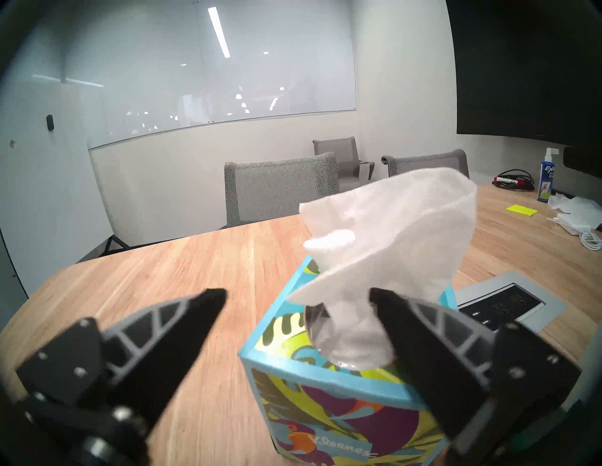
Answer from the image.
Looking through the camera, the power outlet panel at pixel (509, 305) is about 0.3 m away.
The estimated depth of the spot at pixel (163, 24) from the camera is 1.6 m.
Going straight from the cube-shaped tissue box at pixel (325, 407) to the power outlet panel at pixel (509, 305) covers 0.3 m.
